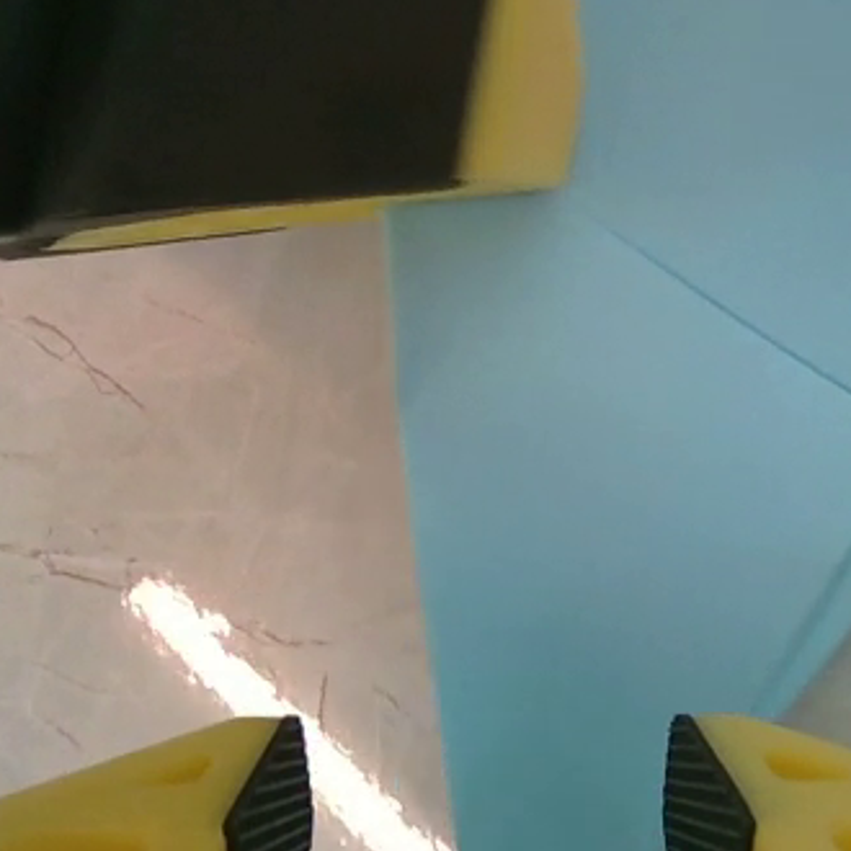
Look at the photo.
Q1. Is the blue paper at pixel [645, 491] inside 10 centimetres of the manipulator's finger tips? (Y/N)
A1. Y

